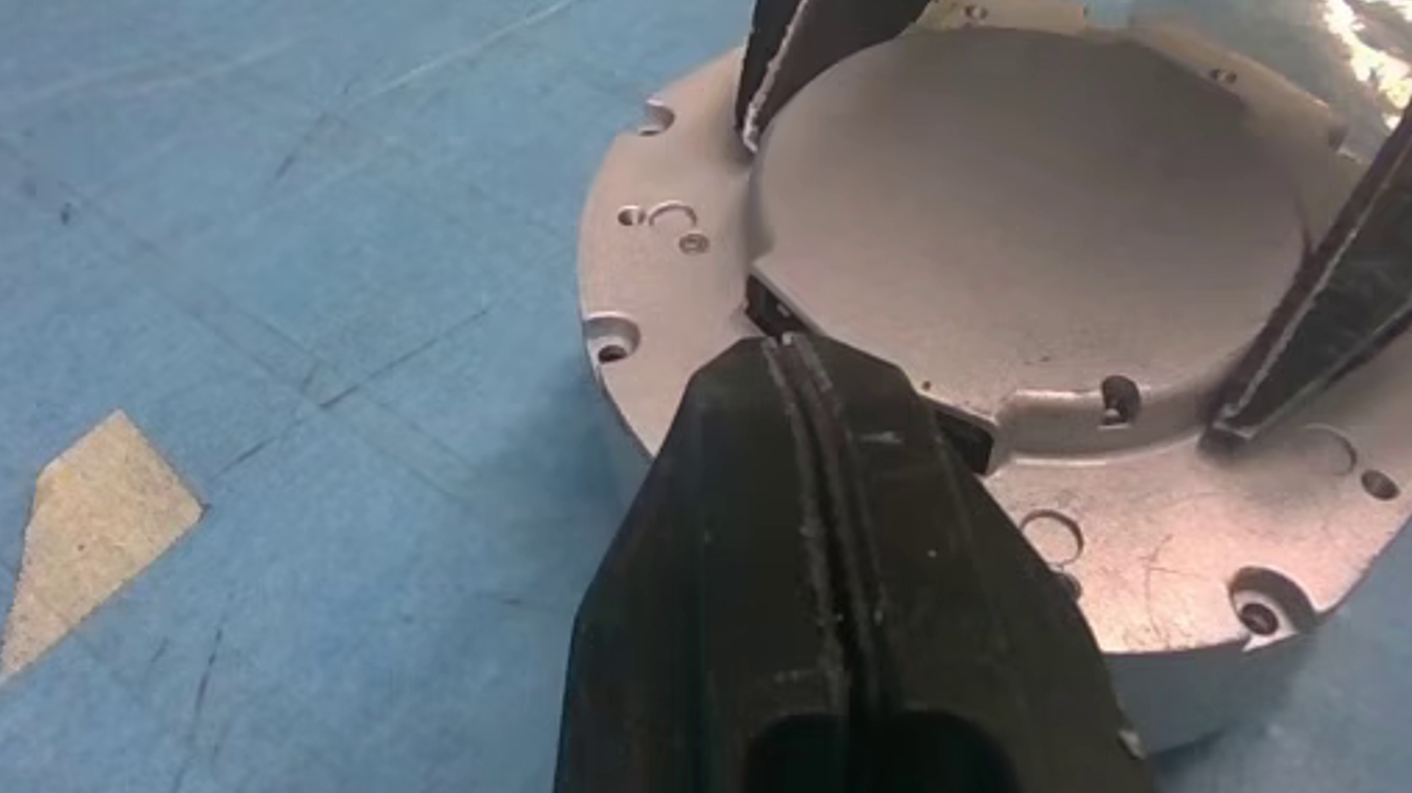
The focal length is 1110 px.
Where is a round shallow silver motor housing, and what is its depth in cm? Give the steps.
Pixel: (1054, 212)
Opposite edges: (665, 94), (1404, 522)
Size in pixels = √((1404 − 665)² + (522 − 94)²) = 854 px
Actual size ≈ 9.1 cm
Distance from the camera = focal length × actual size ÷ size in pixels = 1110 × 9.1 ÷ 854 = 11.8 cm
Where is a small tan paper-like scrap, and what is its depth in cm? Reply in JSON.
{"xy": [112, 505], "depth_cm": 14.5}
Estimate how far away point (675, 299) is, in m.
0.12
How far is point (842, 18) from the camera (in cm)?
12.9
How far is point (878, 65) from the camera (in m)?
0.13
